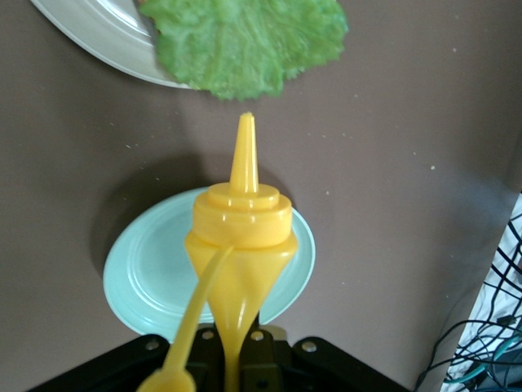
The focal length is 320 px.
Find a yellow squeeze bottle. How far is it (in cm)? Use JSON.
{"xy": [243, 214], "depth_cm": 12.0}
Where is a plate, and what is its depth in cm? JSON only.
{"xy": [149, 275], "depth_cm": 30.1}
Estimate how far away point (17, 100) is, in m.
0.206
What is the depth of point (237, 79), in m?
0.205
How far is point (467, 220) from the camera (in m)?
0.414
